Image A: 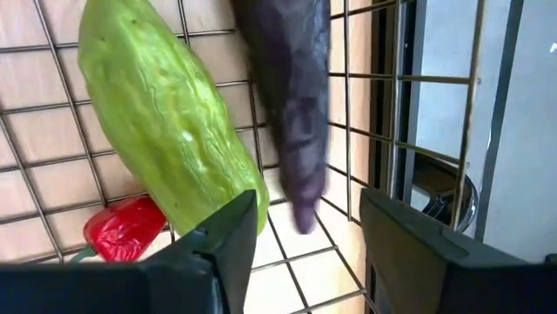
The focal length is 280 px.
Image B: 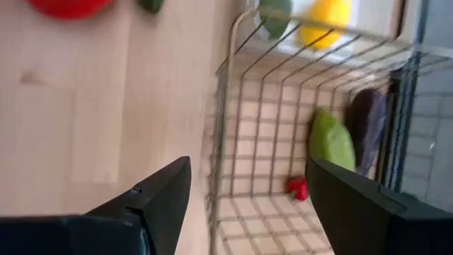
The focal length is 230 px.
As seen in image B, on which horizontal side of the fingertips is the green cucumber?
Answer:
Right
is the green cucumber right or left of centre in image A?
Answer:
Left
